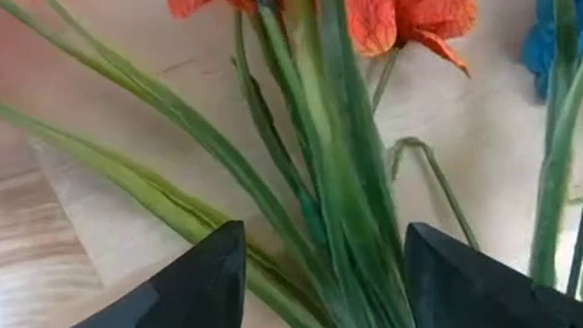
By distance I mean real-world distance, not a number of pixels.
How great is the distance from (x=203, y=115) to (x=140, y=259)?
0.128 ft

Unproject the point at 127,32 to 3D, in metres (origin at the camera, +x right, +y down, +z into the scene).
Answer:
(-0.039, -0.031, 0.110)

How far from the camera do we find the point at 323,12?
10.1cm

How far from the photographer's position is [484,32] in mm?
125

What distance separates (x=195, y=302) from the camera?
67 mm

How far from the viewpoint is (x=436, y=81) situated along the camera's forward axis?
4.88 inches

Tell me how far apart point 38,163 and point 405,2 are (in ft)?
0.303

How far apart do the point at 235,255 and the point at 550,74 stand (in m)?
0.095

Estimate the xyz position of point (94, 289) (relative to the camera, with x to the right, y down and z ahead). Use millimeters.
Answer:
(-49, 31, 114)

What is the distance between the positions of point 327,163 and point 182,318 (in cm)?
5.7

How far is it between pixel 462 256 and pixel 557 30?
0.231 ft

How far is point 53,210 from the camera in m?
0.111

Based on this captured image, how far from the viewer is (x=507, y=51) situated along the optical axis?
12.6cm

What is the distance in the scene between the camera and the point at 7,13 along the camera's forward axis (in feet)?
0.344

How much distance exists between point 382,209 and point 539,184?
0.051m

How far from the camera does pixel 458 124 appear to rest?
0.126 m

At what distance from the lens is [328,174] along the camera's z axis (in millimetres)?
111

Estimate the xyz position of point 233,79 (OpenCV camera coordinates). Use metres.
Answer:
(-0.014, -0.021, 0.115)
